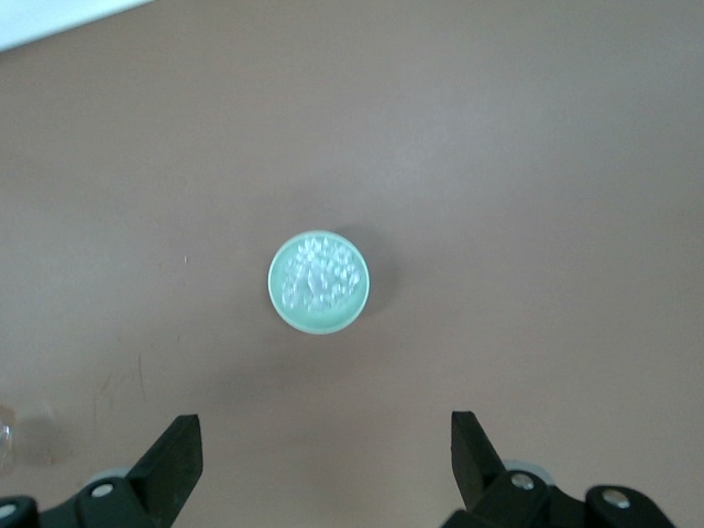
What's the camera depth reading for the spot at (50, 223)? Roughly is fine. 24 in
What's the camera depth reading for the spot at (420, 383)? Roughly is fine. 25 in
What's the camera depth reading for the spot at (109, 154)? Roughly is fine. 24 in
